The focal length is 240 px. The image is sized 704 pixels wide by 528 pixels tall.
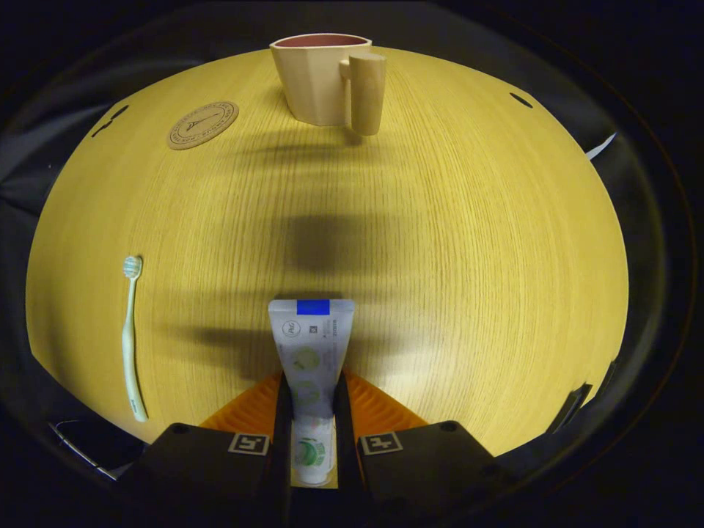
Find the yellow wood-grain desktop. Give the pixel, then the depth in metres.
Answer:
[463, 257], 0.153 metres

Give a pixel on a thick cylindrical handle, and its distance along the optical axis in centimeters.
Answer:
[367,95], 11.1 centimeters

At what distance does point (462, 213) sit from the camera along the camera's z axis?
16.1cm

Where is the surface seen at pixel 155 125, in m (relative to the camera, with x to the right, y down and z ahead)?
(-0.255, -0.227, 0.181)

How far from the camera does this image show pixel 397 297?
5.68 inches

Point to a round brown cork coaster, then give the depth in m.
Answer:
(202, 125), 0.176 m

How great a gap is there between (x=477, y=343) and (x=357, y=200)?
0.141 m

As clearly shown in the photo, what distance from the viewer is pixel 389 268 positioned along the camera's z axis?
148 millimetres

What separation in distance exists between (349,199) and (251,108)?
173 mm

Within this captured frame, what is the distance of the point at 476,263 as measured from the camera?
0.153 meters

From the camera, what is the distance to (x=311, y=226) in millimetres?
152

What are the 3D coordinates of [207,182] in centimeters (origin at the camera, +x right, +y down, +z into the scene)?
(-11.6, -7.9, 15.8)

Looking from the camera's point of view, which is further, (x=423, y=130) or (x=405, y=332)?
(x=423, y=130)

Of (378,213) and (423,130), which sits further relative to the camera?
(423,130)

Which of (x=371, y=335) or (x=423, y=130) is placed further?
(x=423, y=130)

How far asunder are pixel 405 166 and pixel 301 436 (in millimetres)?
223

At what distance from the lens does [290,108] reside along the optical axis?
165 mm

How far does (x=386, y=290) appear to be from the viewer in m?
0.145

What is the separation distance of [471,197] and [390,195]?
6.9 cm

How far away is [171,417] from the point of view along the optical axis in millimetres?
110
